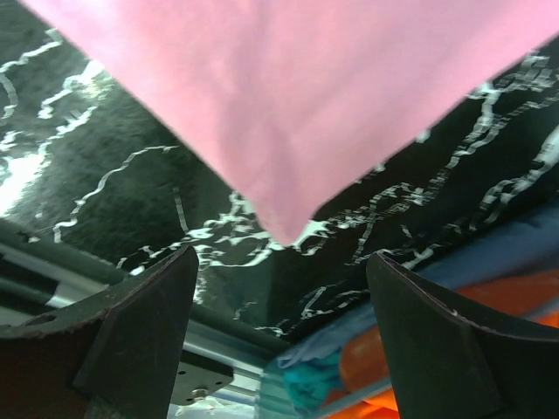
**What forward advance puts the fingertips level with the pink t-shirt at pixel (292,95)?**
Looks like 5.3 cm.

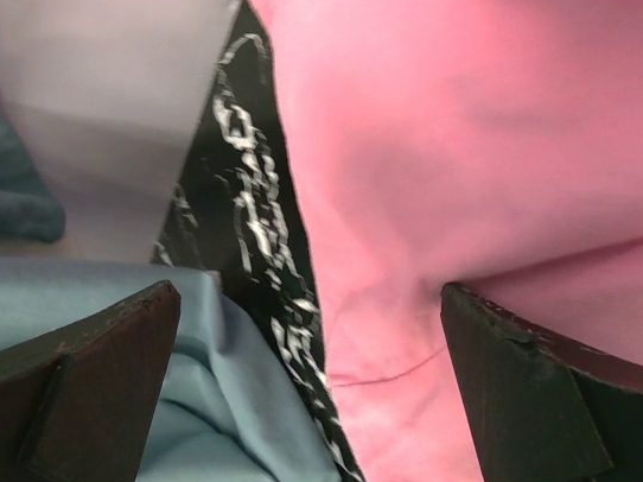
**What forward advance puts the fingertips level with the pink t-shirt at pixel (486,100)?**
Looks like 2.2 cm.

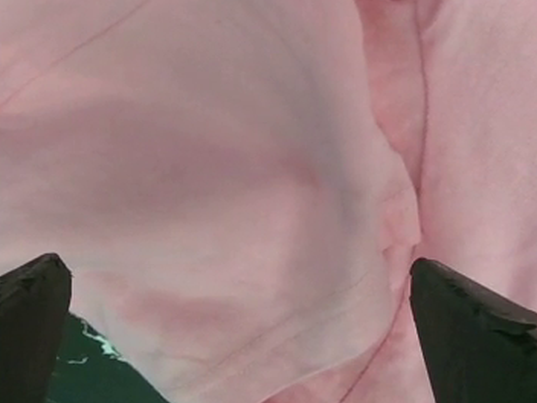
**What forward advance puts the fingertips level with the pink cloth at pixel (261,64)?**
Looks like 6.0 cm.

